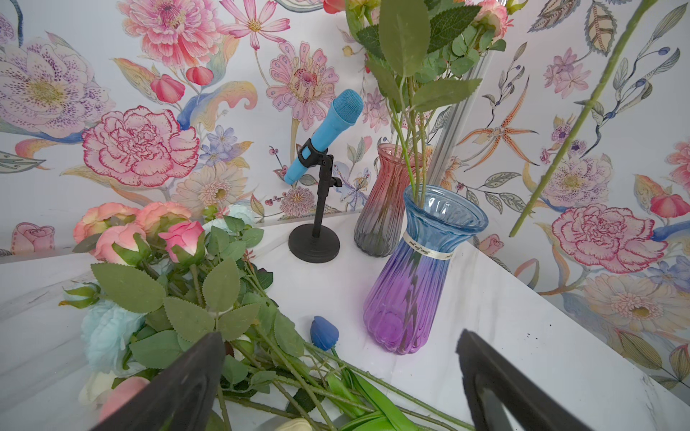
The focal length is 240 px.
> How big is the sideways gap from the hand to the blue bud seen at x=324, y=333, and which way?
Left 0.023 metres.
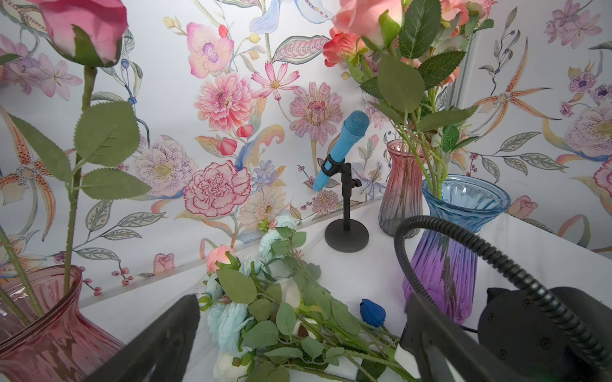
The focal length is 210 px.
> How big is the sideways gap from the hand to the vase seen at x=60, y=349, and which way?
Left 0.244 metres.
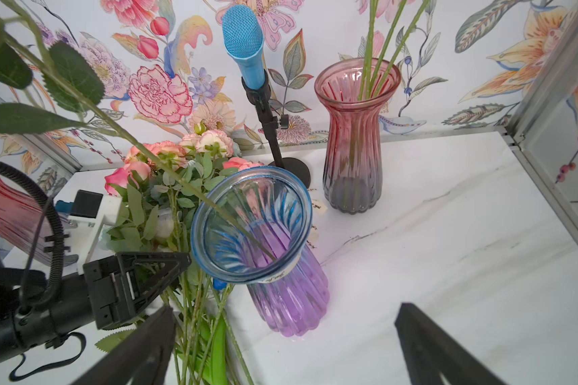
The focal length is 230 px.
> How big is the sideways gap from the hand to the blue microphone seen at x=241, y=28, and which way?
Left 0.050 metres.
